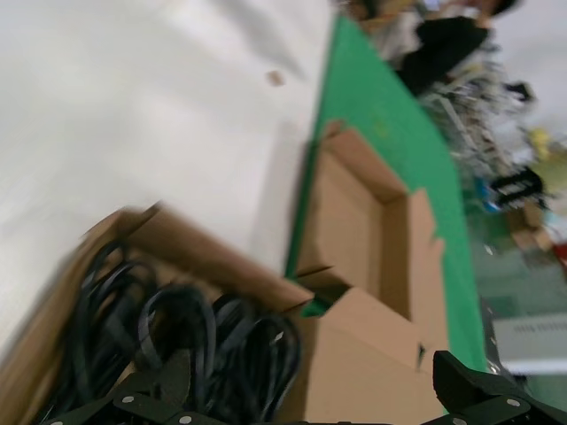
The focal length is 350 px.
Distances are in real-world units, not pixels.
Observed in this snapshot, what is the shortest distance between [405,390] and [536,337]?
88.04 inches

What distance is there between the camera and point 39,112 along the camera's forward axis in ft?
0.88

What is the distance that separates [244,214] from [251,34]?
11.98 inches

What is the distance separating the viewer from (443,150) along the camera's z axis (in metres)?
1.02

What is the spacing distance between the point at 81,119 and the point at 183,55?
16.5cm

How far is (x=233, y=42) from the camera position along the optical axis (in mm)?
482

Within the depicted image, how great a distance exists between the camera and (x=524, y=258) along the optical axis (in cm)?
482.7

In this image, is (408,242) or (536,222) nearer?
(408,242)

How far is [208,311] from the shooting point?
25.1 centimetres

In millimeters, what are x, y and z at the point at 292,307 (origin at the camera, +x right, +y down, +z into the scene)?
(7, 92, 341)

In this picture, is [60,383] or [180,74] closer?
[60,383]

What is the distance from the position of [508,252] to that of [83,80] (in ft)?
16.83

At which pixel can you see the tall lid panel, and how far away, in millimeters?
(354, 373), 352 millimeters

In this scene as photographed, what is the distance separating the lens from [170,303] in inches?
9.99

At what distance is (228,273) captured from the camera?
303 millimetres

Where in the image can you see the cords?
(178, 346)

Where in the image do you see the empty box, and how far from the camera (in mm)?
[354, 240], 520 mm

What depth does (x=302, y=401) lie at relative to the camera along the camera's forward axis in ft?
0.98

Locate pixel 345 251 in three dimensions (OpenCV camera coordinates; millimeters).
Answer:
(86, 53, 493)

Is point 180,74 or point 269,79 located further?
point 269,79
